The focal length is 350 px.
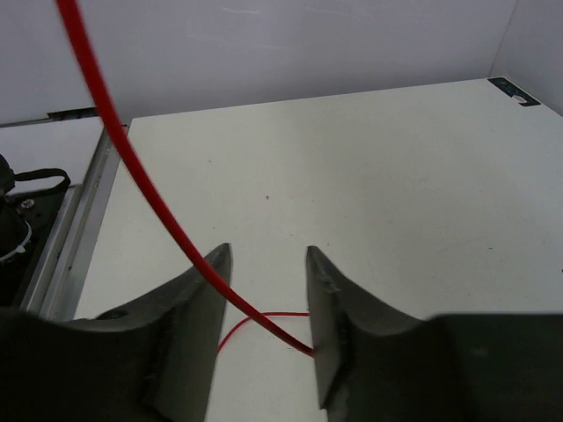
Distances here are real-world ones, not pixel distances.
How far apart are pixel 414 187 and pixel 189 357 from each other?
415 millimetres

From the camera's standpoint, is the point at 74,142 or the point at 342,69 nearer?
the point at 74,142

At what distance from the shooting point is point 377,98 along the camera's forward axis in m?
0.612

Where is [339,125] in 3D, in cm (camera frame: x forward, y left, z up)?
(55.3, -9.3, 14.6)

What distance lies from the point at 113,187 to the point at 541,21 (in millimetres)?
720

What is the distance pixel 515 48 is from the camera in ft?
2.021

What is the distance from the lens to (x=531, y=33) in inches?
22.84

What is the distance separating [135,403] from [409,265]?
338 millimetres

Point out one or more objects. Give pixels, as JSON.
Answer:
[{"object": "cable", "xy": [149, 189]}]

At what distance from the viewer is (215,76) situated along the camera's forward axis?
1.984ft

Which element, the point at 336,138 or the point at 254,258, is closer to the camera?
the point at 254,258

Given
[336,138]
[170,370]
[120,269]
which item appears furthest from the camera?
[336,138]

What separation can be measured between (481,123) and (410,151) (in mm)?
150

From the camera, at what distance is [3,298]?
1.137ft

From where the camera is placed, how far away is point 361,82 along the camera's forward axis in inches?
25.73

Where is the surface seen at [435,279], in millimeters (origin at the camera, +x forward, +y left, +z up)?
(345, -155, -63)

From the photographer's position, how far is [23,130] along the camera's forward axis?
22.80 inches

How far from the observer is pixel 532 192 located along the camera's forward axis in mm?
427
